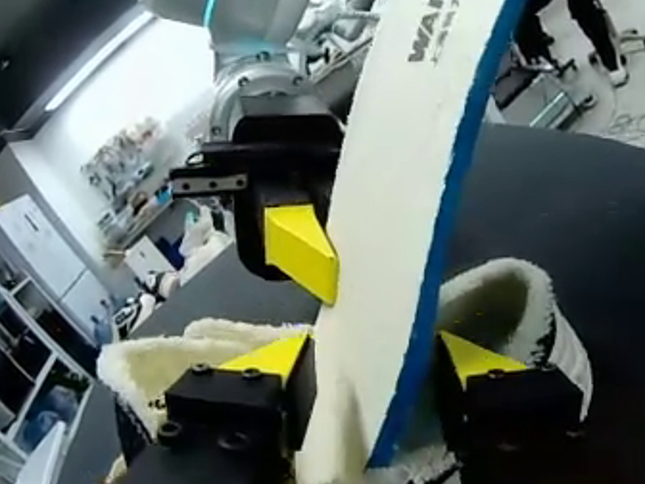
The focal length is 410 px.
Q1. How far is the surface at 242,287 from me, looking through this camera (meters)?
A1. Estimated at 0.462 m.

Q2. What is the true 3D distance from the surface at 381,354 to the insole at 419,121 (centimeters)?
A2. Just about 5.8 cm.

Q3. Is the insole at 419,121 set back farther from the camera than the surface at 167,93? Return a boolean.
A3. false

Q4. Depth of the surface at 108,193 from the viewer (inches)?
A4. Around 170.0 in.

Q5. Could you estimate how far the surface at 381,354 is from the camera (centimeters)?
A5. Looks like 10.1 cm.

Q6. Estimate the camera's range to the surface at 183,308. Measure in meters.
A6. Approximately 0.567 m.

